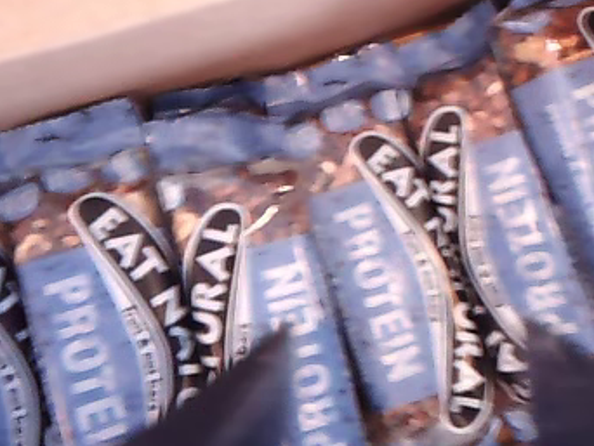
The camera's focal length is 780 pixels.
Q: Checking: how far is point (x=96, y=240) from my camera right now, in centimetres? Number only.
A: 22.1
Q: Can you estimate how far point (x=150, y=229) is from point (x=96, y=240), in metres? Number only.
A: 0.014
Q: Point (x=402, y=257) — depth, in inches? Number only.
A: 9.2
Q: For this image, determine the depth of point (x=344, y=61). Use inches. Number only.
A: 9.6
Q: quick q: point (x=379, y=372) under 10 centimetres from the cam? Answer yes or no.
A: No
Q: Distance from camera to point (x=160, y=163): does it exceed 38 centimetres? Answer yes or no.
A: No
